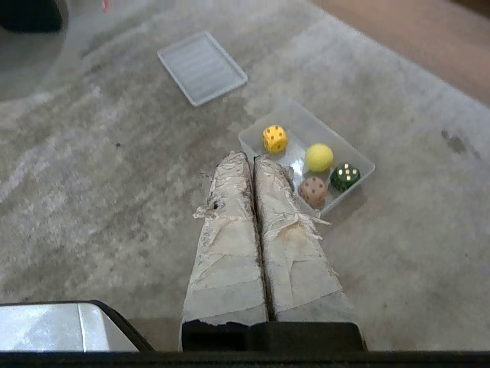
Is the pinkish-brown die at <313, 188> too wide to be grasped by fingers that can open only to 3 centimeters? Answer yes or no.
Yes
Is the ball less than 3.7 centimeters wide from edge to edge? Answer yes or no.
No
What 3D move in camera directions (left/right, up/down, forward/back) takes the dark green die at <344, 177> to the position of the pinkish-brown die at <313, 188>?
Left: 7.2 centimeters, down: 2.5 centimeters and back: 0.6 centimeters
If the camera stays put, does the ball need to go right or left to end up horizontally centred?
Left
